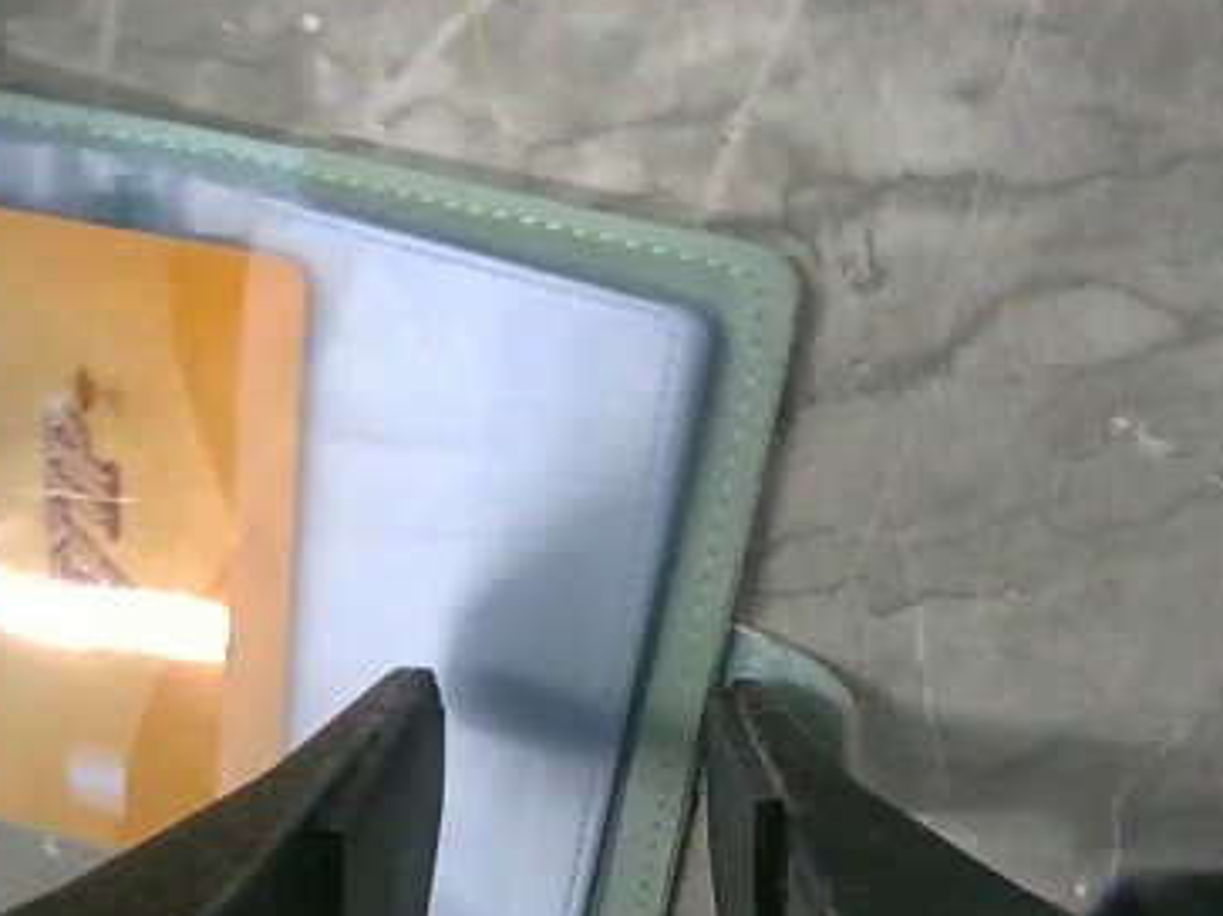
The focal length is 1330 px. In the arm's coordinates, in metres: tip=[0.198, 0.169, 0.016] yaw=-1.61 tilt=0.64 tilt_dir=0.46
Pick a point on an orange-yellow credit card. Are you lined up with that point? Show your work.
Orange-yellow credit card: pixel (85, 375)
Spot straight below the gripper: (625, 660)
Error right in the image ≈ -0.065 m
Error up in the image ≈ 0.031 m
Image right, in the arm's axes = (cos(yaw), sin(yaw)) = (cos(-1.61), sin(-1.61)) = (-0.039, -0.999)
Image up, in the arm's axes = (-sin(yaw), cos(yaw)) = (0.999, -0.039)
Move = error right × image right + error up × image up = -0.065 × (-0.039, -0.999) + 0.031 × (0.999, -0.039) = (0.034, 0.064) m
New position = tip + move = (0.198, 0.169) + (0.034, 0.064) = (0.232, 0.233) m
Distance to move = √(0.034² + 0.064²) = 0.072 m
Lined up (within 0.02 m)? 0.072 ≥ 0.02, so no
